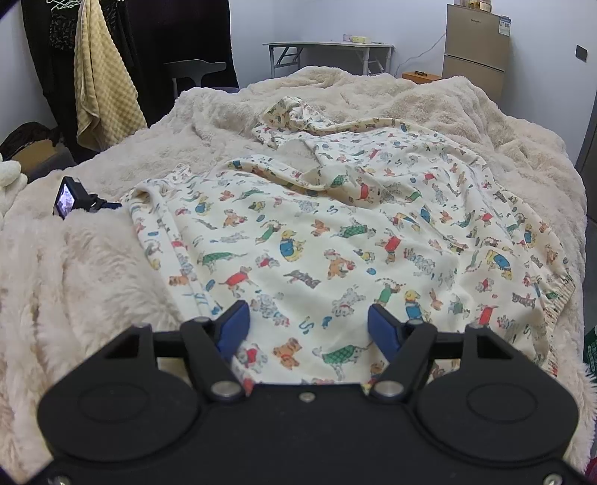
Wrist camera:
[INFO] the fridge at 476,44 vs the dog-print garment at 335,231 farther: The fridge
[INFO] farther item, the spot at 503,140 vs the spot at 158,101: The spot at 158,101
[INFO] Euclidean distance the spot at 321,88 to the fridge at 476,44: 0.96 m
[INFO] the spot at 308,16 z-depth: 1.90 m
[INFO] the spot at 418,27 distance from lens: 1.44 m
